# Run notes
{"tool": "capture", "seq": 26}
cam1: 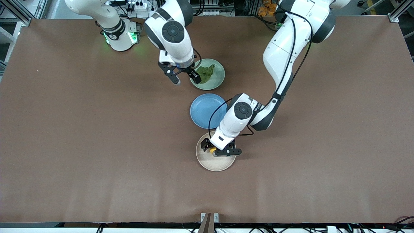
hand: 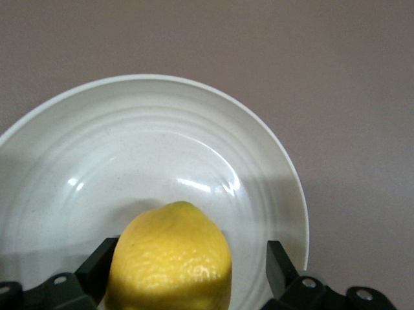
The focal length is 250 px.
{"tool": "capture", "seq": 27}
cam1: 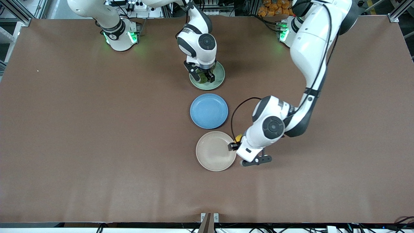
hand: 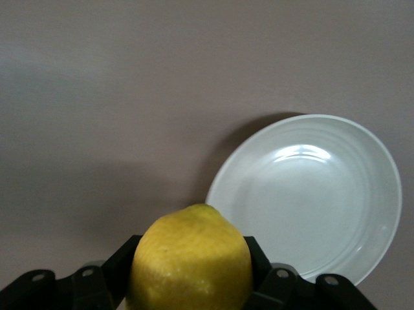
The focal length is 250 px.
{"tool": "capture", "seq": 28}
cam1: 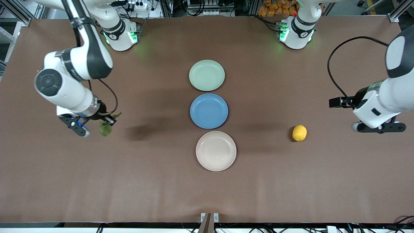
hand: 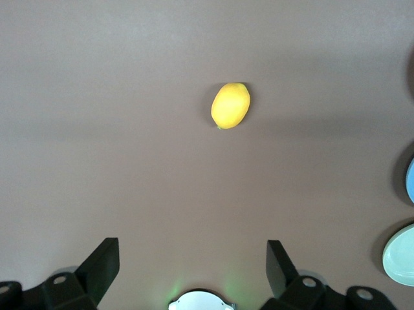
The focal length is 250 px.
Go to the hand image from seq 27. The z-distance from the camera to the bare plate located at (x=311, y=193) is 253 mm.
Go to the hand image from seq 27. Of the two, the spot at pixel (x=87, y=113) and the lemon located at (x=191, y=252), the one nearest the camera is the lemon located at (x=191, y=252).
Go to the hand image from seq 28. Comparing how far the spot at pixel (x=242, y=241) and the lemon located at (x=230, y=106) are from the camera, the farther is the spot at pixel (x=242, y=241).
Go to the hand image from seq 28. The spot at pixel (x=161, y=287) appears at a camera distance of 713 mm.
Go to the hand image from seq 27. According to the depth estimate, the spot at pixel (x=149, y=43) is 210 mm from the camera.
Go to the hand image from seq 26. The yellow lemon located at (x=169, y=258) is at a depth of 108 mm.
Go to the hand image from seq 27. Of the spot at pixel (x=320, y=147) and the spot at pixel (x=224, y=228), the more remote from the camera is the spot at pixel (x=320, y=147).
